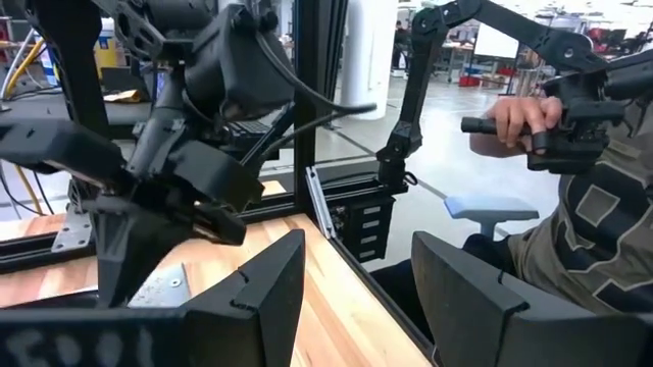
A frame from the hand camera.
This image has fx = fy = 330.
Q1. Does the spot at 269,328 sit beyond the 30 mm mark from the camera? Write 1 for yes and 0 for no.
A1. 1

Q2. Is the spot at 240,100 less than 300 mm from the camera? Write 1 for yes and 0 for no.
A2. 1

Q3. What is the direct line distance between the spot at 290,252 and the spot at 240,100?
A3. The segment joining the spot at 290,252 and the spot at 240,100 has a length of 163 mm.

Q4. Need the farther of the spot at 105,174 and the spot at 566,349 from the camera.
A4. Comparing the spot at 105,174 with the spot at 566,349, the object at greater depth is the spot at 105,174.

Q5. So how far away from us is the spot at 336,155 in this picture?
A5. The z-distance from the camera to the spot at 336,155 is 3335 mm.

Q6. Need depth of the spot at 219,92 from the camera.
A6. The spot at 219,92 lies at roughly 246 mm from the camera.

